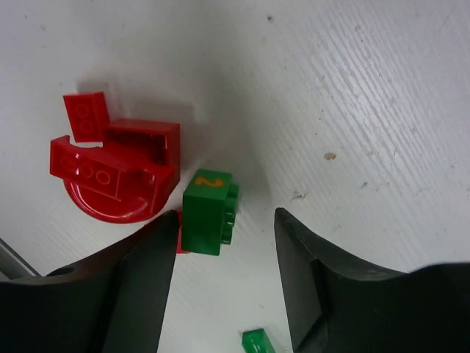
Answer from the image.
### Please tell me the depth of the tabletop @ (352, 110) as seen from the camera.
About 137 mm.

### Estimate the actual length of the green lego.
Approximately 43 mm.

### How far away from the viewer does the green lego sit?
Close to 131 mm.

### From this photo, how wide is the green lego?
25 mm wide.

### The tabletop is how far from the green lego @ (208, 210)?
Best guess: 82 mm.

